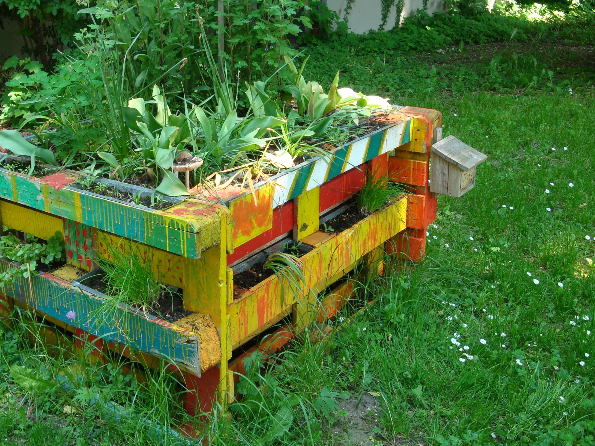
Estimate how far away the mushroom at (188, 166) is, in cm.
224.8
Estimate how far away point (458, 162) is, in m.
3.094
